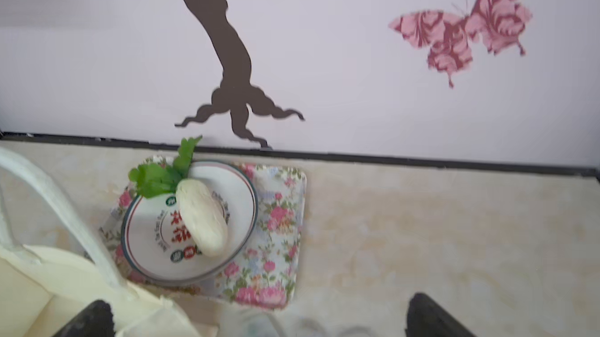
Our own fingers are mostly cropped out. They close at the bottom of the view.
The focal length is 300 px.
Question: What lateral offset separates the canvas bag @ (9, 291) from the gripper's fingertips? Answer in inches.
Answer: left 10.5 in

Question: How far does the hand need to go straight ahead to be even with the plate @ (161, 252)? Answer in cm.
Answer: around 25.1 cm

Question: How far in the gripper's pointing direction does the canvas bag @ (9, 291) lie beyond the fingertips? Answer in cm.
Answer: around 15.5 cm

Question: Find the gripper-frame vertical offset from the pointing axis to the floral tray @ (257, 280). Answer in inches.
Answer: down 9.1 in

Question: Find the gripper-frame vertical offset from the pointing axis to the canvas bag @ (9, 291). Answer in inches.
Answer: down 7.3 in

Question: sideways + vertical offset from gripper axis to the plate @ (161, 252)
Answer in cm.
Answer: left 14.0 cm and down 22.6 cm

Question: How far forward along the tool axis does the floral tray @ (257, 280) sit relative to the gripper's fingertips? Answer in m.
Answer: around 0.211 m

